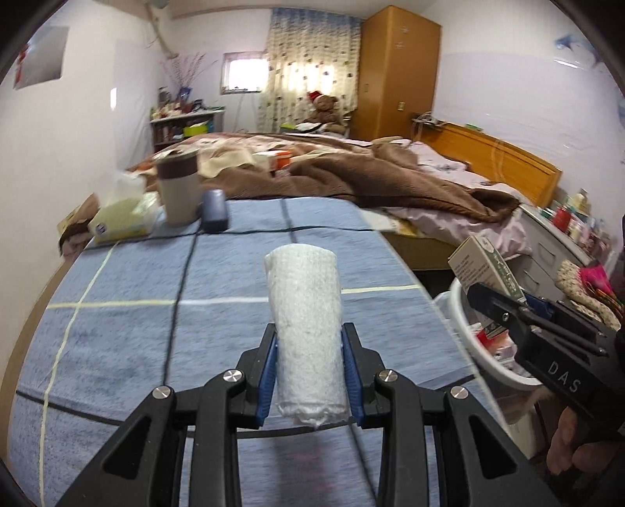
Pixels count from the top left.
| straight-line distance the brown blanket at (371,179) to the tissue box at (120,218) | 27.6 inches |
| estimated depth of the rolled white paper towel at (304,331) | 4.4 inches |
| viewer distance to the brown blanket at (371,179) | 28.6 inches |
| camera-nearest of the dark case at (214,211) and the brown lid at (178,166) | the brown lid |
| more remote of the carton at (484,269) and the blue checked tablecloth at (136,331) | the blue checked tablecloth |
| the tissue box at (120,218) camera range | 12.7 inches |
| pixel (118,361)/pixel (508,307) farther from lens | pixel (118,361) |
